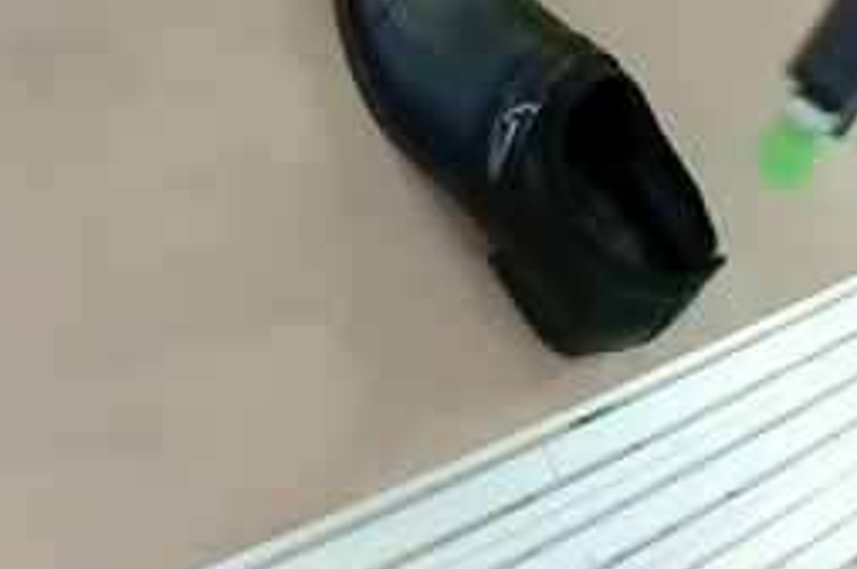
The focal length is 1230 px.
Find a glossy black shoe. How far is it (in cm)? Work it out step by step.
Pixel: (503, 103)
Edge pixels: (425, 168), (590, 44)
Apparent span = sqrt((590 - 425)^2 + (168 - 44)^2) = 206 px
Real span ≈ 9.9 cm
Distance = focal length * real span / apparent span = 1230 * 9.9 / 206 = 59.1 cm
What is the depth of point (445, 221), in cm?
61.0
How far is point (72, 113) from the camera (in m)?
0.54
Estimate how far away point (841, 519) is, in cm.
85.9
